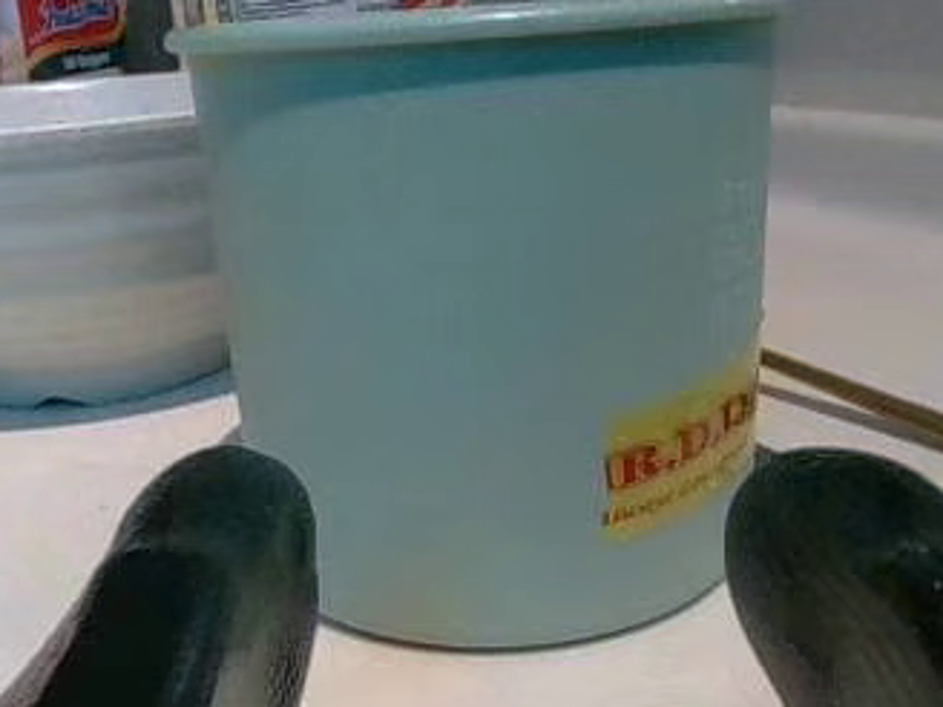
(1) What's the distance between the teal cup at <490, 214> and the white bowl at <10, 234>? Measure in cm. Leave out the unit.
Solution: 12.5
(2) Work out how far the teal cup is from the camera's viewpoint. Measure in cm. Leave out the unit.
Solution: 13.7
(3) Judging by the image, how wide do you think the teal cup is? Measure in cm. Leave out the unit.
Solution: 7.5
